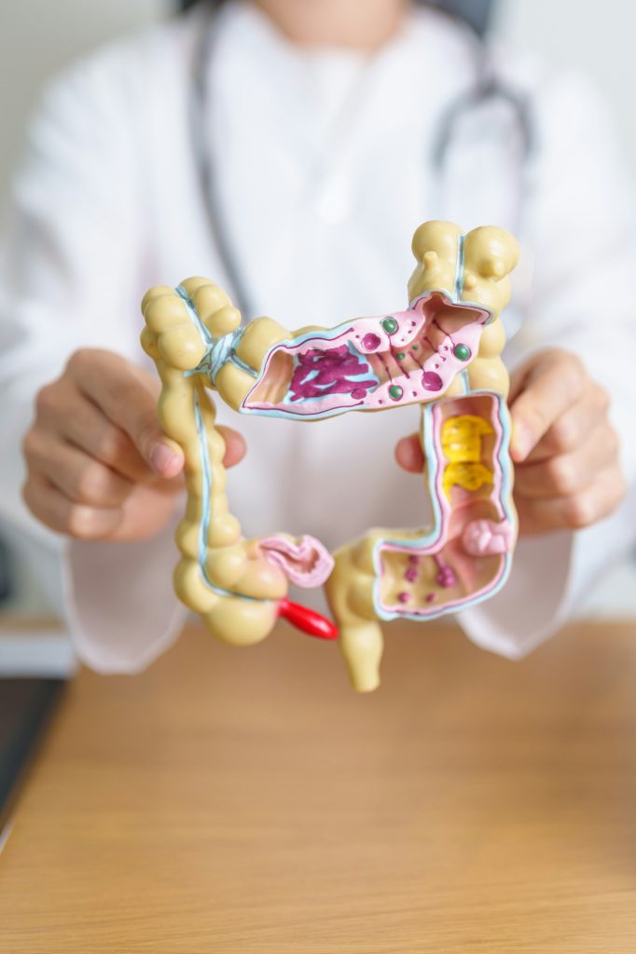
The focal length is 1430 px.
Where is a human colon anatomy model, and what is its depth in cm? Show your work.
Position in the image: (332, 386)
Endpoints: (252, 641), (454, 225)
Apparent span = √((454 - 252)² + (641 - 225)²) = 462 px
True span ≈ 17.8 cm
Distance = focal length × true span / apparent span = 1430 × 17.8 / 462 = 55.1 cm
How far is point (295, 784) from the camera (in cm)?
66.7
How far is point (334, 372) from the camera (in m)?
0.529
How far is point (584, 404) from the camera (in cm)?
63.9
